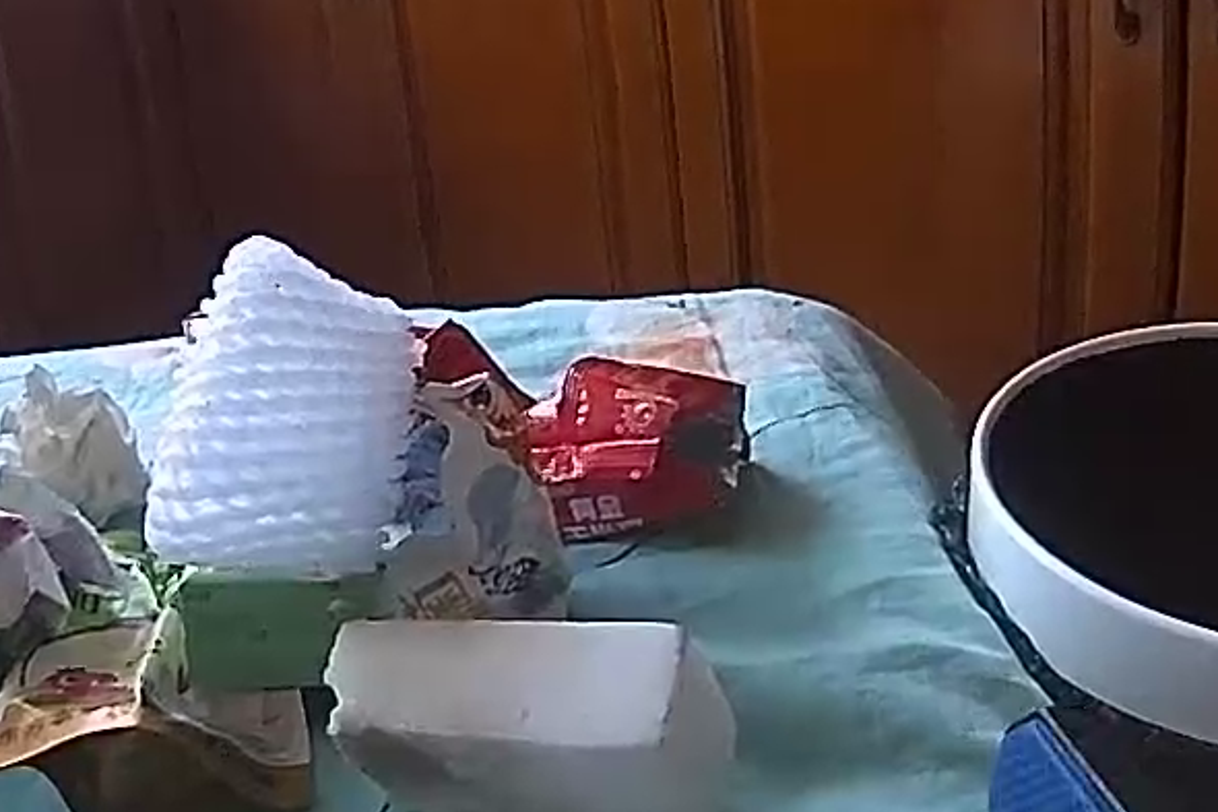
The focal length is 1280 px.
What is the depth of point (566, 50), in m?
1.157
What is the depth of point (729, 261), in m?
1.089
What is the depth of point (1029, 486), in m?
0.377
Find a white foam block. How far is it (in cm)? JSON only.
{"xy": [568, 726], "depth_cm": 23.7}
